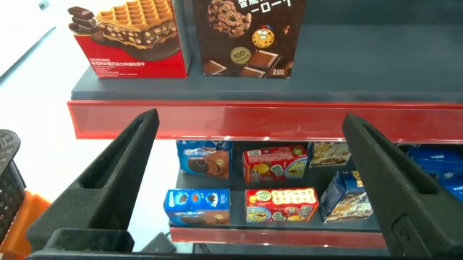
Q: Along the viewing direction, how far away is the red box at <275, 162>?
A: 530 millimetres
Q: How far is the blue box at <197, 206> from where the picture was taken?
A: 470 millimetres
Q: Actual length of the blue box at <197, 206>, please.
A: 131 millimetres
